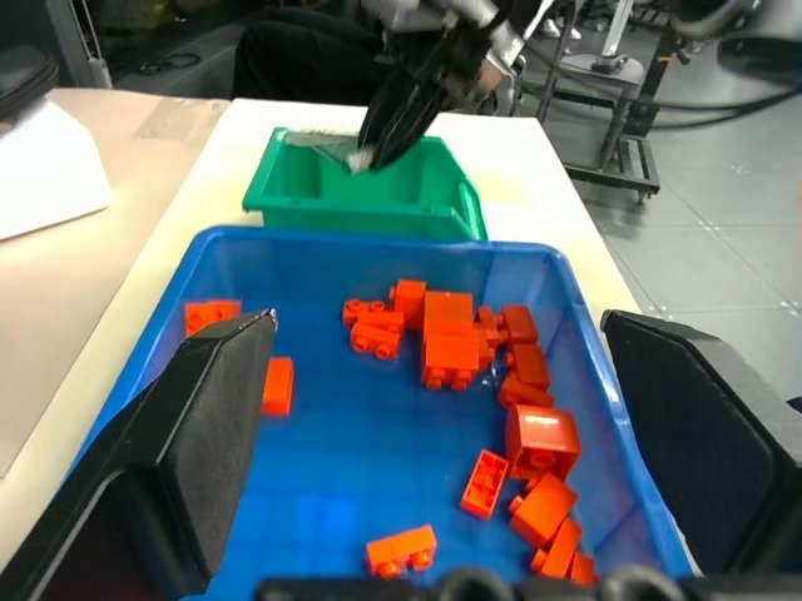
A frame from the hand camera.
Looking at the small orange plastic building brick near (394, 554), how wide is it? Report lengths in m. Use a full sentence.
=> In reality, the small orange plastic building brick near (394, 554) is 0.015 m wide.
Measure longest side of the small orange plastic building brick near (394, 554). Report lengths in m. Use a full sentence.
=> The physical length of the small orange plastic building brick near (394, 554) comes to roughly 0.030 m.
